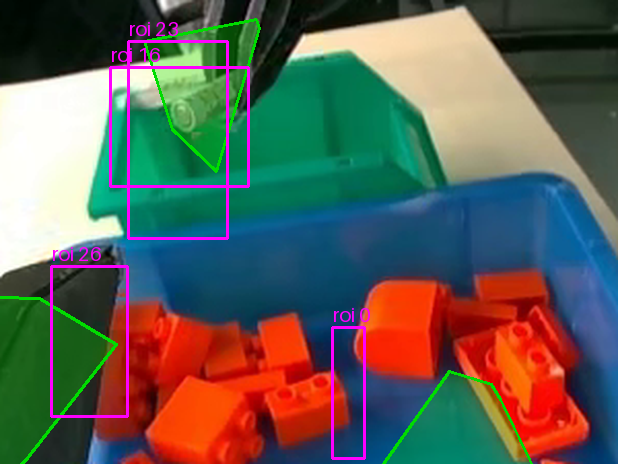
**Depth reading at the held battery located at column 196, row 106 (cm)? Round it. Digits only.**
30

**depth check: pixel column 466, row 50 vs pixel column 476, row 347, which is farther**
pixel column 466, row 50

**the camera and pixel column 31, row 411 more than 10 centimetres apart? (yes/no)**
No.

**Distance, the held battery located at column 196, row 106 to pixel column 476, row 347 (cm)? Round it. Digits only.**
15

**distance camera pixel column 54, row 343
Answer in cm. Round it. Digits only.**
8

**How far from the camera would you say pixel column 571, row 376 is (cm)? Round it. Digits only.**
33

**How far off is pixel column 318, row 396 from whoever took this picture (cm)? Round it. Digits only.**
32

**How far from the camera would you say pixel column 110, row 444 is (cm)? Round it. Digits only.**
33

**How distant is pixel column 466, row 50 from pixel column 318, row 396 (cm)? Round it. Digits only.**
36

